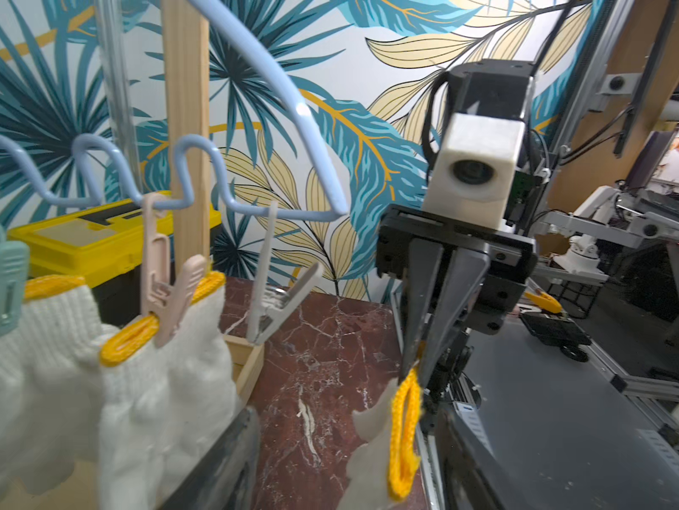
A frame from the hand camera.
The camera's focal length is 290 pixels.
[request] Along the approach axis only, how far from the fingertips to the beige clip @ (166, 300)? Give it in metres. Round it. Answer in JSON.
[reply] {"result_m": 0.06}
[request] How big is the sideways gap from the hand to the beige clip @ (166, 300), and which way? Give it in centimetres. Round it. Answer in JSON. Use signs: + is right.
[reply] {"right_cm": -10}
